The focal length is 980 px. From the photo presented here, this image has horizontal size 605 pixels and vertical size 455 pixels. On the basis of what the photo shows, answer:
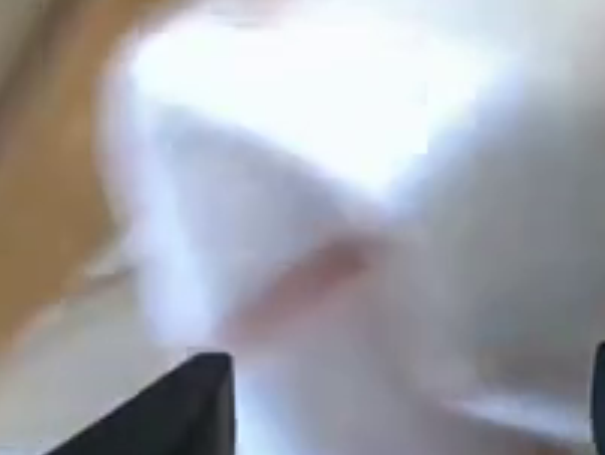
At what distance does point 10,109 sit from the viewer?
28.5 centimetres

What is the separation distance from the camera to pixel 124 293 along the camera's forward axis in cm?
23.9

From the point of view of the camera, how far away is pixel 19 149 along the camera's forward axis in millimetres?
277

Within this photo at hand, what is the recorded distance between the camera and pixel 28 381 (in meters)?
0.235

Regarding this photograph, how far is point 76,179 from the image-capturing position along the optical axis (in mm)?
263

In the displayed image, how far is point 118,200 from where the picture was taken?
255 millimetres
